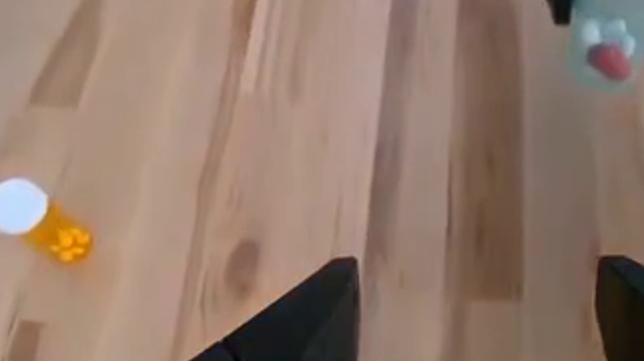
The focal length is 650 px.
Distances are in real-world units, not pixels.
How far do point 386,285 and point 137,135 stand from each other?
6.88 inches

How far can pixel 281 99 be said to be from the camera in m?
0.409

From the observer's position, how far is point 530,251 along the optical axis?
1.156 feet

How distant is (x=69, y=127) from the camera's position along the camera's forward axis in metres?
0.416

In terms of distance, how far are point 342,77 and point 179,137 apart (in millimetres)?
104

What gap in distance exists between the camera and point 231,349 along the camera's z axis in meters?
0.075

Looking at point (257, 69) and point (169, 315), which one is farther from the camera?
point (257, 69)

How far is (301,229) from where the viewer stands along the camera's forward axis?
373 mm

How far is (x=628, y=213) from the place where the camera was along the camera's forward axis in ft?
1.164

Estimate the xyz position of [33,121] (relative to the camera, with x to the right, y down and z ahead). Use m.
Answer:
(-0.170, -0.036, 0.420)

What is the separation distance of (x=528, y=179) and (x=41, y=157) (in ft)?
0.936

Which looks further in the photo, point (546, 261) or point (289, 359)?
point (546, 261)

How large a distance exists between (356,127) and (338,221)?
6.1 centimetres

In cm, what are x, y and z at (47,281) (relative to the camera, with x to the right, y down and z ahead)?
(-14.5, 5.4, 37.7)

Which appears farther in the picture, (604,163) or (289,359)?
(604,163)

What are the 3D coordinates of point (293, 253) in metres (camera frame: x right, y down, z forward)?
(-0.014, 0.040, 0.368)

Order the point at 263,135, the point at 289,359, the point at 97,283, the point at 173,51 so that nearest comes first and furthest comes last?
the point at 289,359, the point at 97,283, the point at 263,135, the point at 173,51

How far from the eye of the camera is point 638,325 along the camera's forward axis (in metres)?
0.084

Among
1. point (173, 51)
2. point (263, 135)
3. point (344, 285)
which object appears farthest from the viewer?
point (173, 51)

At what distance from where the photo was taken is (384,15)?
427 millimetres

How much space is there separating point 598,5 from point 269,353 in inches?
5.10

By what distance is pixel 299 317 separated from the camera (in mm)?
83

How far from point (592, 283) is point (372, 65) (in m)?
0.189
